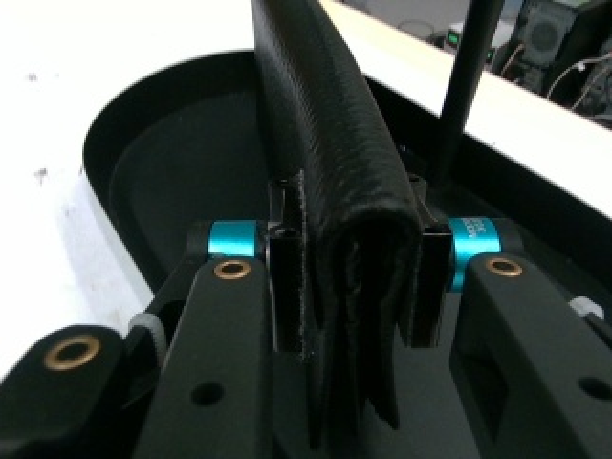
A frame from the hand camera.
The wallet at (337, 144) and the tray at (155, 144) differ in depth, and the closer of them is the wallet.
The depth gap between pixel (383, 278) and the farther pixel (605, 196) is 151 mm.
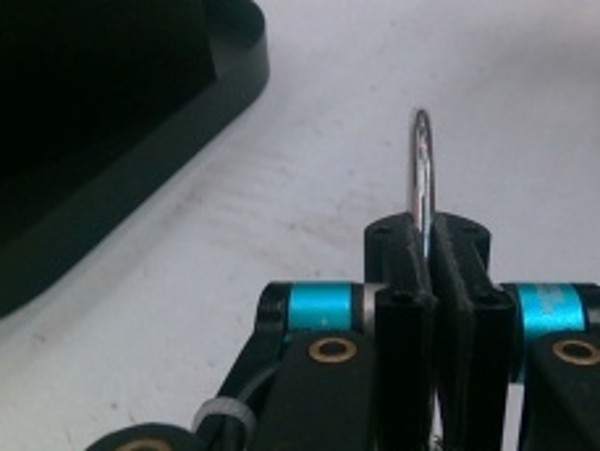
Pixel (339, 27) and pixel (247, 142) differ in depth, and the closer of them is pixel (247, 142).
